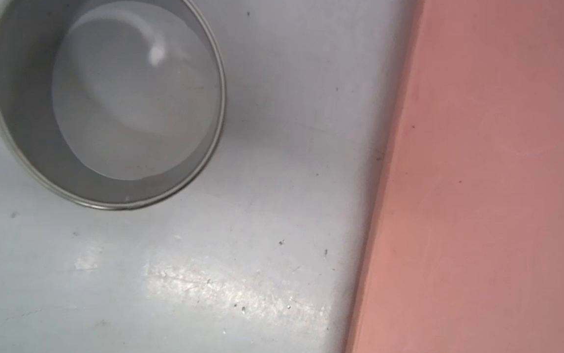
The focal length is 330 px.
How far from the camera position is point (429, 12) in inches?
6.05

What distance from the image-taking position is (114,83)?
0.125m

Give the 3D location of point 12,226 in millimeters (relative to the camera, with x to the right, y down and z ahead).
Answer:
(-110, 19, 124)

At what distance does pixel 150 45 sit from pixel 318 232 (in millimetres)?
107

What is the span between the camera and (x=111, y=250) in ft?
0.448

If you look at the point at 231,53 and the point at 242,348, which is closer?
the point at 231,53

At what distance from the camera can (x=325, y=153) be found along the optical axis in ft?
0.508

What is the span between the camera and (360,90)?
15.3 cm

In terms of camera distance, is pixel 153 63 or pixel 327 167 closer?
pixel 153 63

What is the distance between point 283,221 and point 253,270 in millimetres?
26

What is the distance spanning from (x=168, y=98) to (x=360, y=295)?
12.9 cm

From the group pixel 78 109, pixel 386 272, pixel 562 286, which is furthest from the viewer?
pixel 562 286

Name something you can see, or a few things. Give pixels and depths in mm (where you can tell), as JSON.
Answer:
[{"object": "steel ring cutter", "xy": [105, 82]}, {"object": "pink board", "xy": [538, 149], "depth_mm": 186}]

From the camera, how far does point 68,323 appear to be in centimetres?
13.8

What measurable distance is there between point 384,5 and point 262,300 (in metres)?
0.137

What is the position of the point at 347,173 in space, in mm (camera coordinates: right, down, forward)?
(30, -1, 160)

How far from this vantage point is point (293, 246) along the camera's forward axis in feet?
0.526

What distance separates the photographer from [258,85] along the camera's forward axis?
5.52 inches
